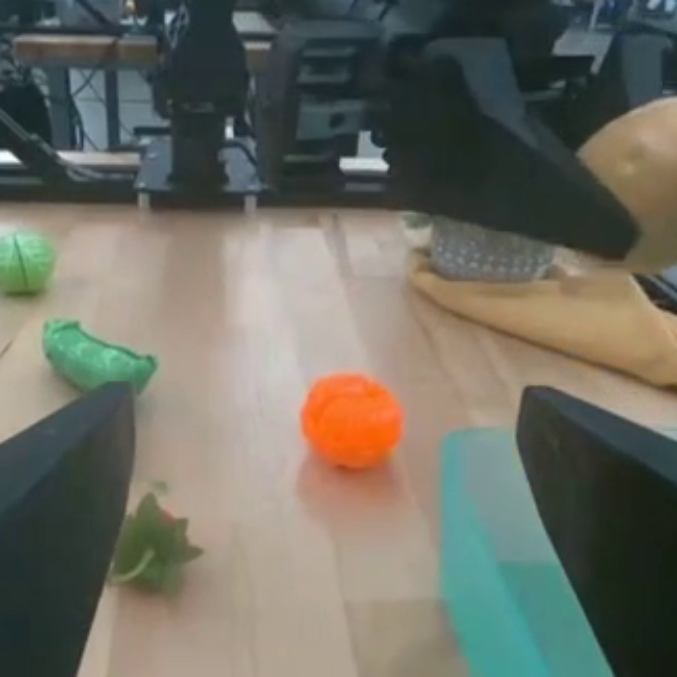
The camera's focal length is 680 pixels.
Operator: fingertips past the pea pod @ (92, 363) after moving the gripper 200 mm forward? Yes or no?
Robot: No.
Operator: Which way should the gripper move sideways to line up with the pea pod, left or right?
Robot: Left.
